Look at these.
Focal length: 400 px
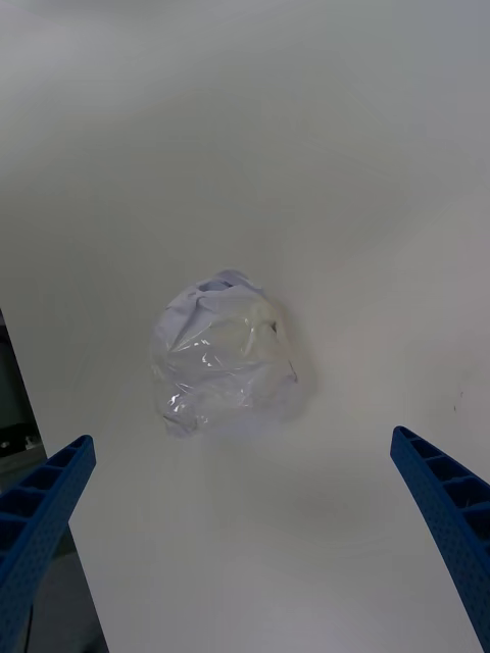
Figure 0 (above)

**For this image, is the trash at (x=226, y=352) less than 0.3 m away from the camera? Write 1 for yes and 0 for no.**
1

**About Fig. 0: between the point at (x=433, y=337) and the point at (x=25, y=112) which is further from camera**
The point at (x=25, y=112)

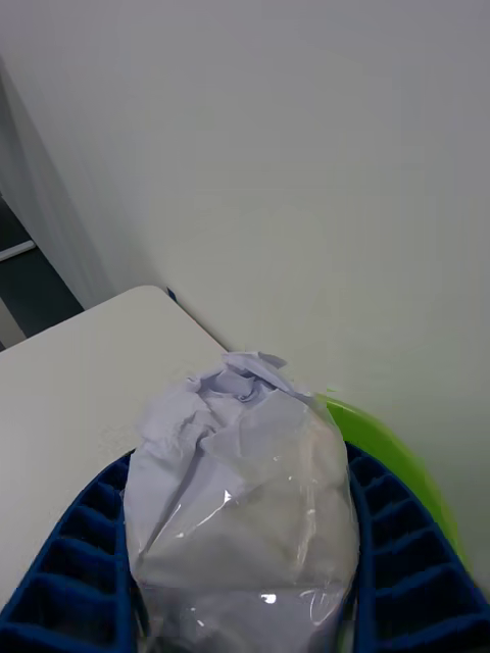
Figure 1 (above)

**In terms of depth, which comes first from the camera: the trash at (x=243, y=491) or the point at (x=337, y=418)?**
The trash at (x=243, y=491)

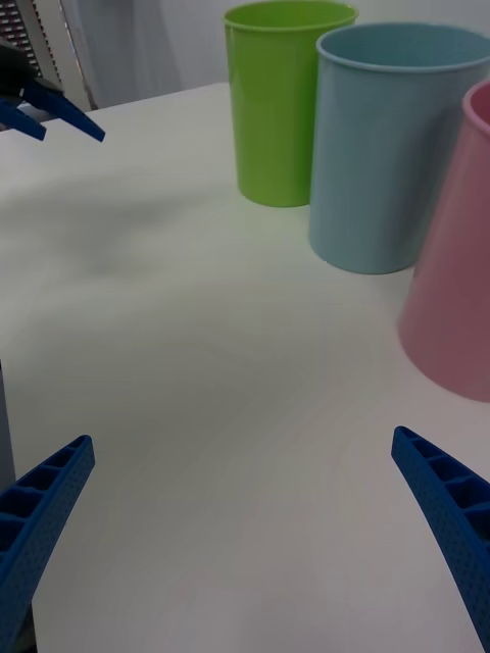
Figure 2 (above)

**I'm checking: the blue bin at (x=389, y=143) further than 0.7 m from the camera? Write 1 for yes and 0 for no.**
0

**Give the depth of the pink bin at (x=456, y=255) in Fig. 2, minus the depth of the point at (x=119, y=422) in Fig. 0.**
0.055 m

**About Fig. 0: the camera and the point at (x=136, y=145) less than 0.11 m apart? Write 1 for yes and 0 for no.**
0

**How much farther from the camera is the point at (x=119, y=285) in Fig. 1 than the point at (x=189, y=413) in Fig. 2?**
0.618 m

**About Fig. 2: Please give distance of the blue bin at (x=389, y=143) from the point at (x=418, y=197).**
About 0.072 m

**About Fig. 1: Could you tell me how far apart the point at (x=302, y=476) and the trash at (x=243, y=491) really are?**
About 0.015 m

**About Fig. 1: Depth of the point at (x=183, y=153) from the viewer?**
About 0.438 m

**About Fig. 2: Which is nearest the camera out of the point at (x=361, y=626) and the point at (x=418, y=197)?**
The point at (x=361, y=626)

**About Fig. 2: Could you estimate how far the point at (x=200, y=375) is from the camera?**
About 0.401 m

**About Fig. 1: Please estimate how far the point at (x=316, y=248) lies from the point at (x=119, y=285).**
About 0.753 m

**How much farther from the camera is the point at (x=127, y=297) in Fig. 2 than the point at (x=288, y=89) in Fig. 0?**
0.227 m

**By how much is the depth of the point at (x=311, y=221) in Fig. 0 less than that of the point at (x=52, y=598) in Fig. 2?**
0.038 m

